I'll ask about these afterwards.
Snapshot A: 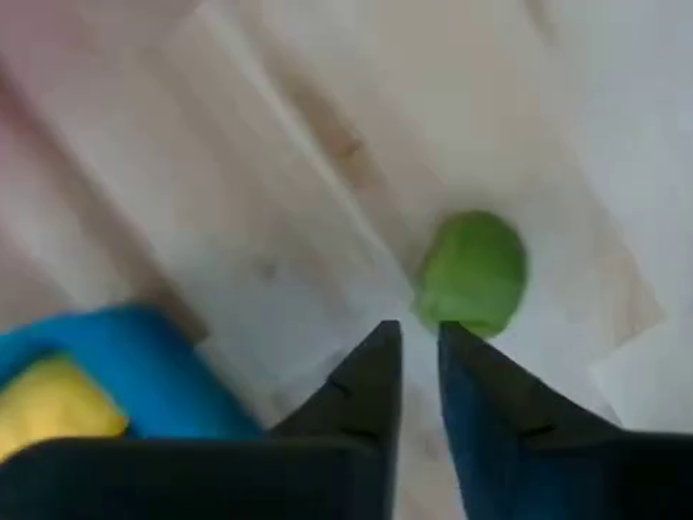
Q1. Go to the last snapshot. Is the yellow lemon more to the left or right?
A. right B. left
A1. B. left

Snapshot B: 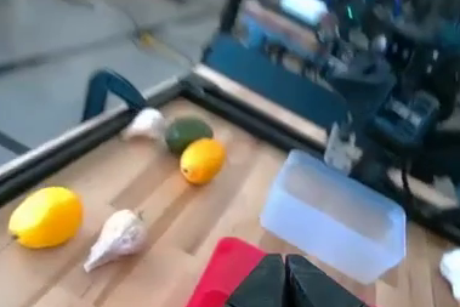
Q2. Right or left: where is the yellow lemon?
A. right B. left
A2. B. left

